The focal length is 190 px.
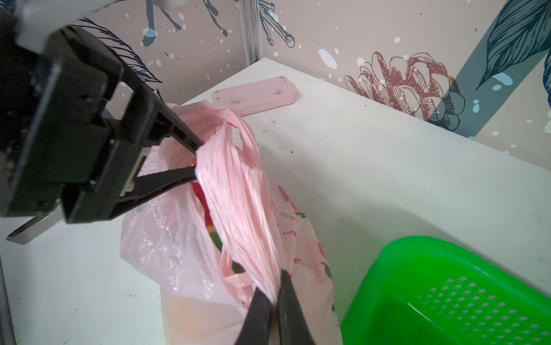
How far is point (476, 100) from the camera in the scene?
37.4 centimetres

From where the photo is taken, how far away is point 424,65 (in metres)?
0.399

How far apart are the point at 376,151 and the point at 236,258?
1.253 ft

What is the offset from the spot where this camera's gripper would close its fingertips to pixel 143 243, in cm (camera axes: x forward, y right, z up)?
(7.9, -11.7, -1.2)

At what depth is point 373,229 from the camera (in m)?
0.298

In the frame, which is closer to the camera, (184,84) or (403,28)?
(403,28)

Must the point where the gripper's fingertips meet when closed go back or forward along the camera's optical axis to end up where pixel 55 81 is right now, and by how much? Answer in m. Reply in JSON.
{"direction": "back", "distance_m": 0.028}

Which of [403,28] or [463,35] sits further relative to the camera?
[403,28]

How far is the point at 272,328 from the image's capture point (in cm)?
6.9

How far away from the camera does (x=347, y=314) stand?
0.160 meters

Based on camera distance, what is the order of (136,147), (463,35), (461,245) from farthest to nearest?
1. (463,35)
2. (461,245)
3. (136,147)

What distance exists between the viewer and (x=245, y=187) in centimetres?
9.2

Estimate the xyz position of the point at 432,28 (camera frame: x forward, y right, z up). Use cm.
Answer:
(36.3, 29.6, 24.8)

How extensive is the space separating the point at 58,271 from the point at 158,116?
0.354 meters

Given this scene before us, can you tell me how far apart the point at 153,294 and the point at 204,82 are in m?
0.546

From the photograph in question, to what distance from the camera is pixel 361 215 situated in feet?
1.022

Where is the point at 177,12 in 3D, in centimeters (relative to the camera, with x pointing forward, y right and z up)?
(47.2, -23.8, 35.9)

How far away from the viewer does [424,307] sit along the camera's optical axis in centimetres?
22.4

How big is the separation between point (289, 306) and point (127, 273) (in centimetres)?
31.2

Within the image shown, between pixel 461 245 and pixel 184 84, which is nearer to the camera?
pixel 461 245

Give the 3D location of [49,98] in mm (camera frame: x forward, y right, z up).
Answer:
(67, -79, 23)

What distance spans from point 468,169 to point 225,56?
670 millimetres

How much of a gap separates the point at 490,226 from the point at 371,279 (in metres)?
0.270

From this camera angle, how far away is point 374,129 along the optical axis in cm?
42.6

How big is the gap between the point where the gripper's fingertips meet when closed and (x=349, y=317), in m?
0.108

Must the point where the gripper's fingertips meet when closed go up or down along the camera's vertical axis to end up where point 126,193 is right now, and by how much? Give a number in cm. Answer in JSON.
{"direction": "up", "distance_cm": 3.8}

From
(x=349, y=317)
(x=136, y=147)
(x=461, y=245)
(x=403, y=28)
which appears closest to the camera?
(x=136, y=147)
